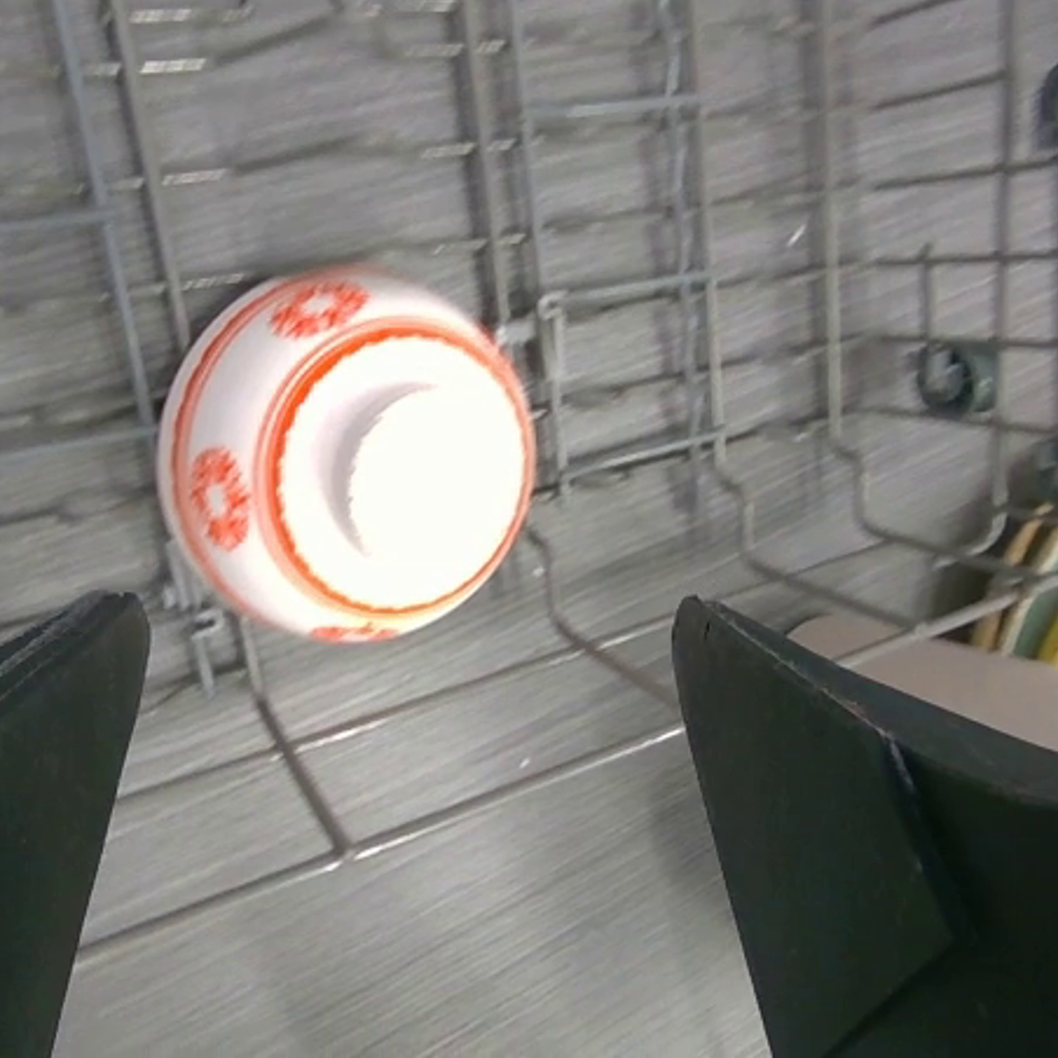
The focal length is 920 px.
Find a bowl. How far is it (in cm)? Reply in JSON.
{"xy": [345, 466], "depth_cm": 22.2}
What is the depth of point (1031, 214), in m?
0.393
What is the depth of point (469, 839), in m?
0.337
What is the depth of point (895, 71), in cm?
35.0
